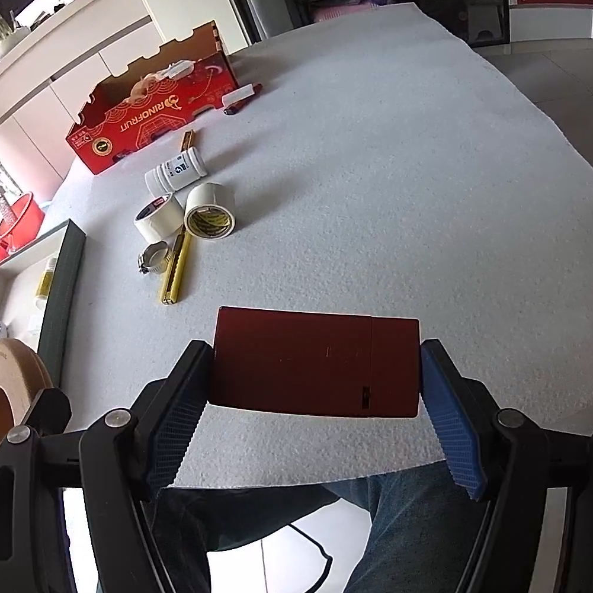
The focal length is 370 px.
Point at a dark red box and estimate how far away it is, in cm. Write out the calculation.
Position in the image: (300, 360)
Edge pixels: (313, 416), (319, 313)
Span in the image = √((319 − 313)² + (416 − 313)²) = 103 px
Actual span ≈ 3.2 cm
Distance from the camera = focal length × actual span / span in the image = 370 × 3.2 / 103 = 11.5 cm
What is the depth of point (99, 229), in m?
0.426
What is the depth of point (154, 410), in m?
0.075
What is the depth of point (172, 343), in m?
0.288
